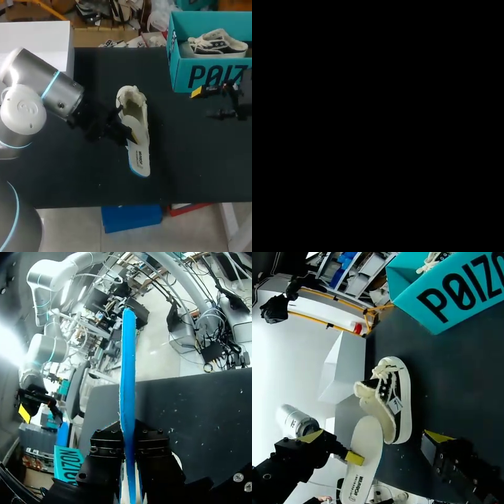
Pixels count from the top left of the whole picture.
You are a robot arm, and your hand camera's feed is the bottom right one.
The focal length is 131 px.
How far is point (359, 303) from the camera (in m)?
2.144
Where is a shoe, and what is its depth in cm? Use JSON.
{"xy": [393, 398], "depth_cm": 31.6}
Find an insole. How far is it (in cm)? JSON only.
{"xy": [366, 437], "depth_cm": 28.7}
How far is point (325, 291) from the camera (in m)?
1.537
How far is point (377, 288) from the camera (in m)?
1.836
